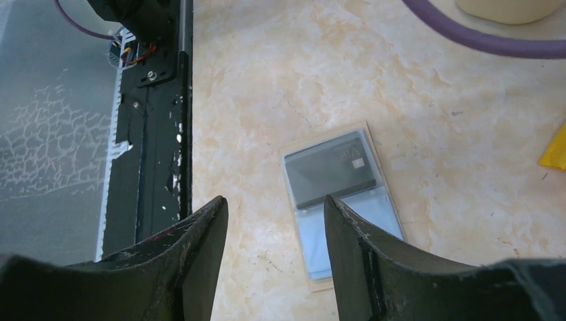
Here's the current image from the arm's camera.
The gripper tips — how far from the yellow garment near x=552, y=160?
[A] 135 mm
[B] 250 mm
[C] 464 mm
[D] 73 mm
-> [B] 250 mm
